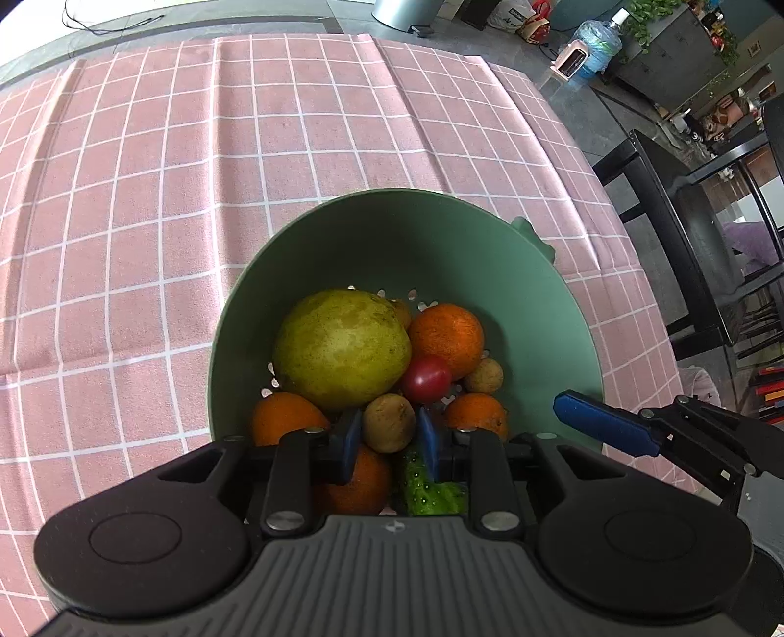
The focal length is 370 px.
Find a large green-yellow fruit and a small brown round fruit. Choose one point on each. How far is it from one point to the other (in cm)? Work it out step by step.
Large green-yellow fruit: pixel (341, 350), depth ≈ 15.8 cm
Small brown round fruit: pixel (387, 419), depth ≈ 16.0 cm
Offset in the image plane ≈ 3.7 cm
Depth offset = 16.0 − 15.8 = 0.2 cm
Straight-line distance = √(offset in the image plane² + depth offset²) = √(3.7² + 0.2²) = 3.7 cm
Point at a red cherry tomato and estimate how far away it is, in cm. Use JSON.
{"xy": [426, 381], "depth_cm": 18.3}
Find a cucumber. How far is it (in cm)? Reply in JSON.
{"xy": [426, 496], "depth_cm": 14.4}
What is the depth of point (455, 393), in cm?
22.5
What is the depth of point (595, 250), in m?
0.35
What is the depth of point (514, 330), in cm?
22.6
